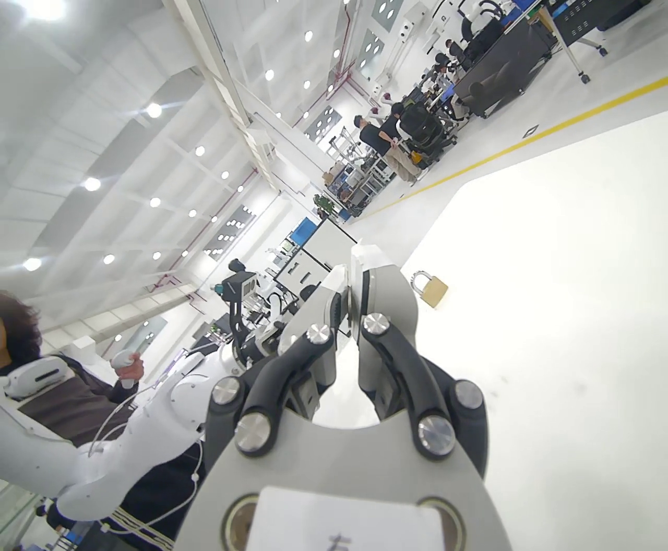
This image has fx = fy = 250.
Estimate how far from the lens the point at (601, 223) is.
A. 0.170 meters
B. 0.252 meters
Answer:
B
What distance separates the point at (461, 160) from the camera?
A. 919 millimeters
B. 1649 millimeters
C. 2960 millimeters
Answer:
C
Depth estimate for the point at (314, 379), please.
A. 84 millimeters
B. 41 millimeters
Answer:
A
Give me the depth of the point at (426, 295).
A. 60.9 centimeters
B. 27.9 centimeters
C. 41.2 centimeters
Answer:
C
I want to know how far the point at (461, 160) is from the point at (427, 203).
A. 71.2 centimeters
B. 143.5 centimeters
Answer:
A
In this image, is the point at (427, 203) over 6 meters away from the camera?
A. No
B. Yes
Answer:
A
